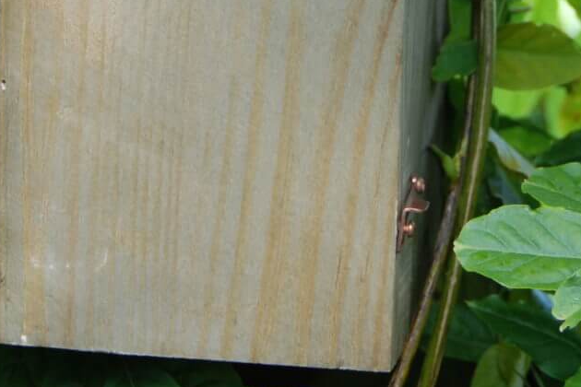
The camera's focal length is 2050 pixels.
please estimate depth for the copper latch seen at (411,211)
Answer in millimeters. Answer in a sentence.

Relative to the camera, the copper latch seen at (411,211) sits at a depth of 668 millimetres.

Tell me the distance from the viewpoint to the spot at pixel (128,103). Answer in millimeters. Answer in a sentence.

The camera is separated from the spot at pixel (128,103) by 658 millimetres.

Compute the norm of the vector from the spot at pixel (85,201) to the copper latch seen at (411,211). Answer in millimeters. Answer in a sentence.

The estimated distance from the copper latch seen at (411,211) to the spot at pixel (85,201) is 106 millimetres.

How far from the spot at pixel (254,213) is the spot at pixel (128,103)? Answer in millimeters. Answer in a sentence.

distance from the spot at pixel (128,103) to the spot at pixel (254,213) is roughly 54 millimetres

depth of the spot at pixel (70,278)
Answer in millimeters. Answer in a sentence.

The camera sees the spot at pixel (70,278) at a depth of 667 millimetres.

Estimate the camera's range to the spot at pixel (85,201). Answer in millimeters. Answer in a sentence.

Looking through the camera, the spot at pixel (85,201) is about 665 millimetres away.

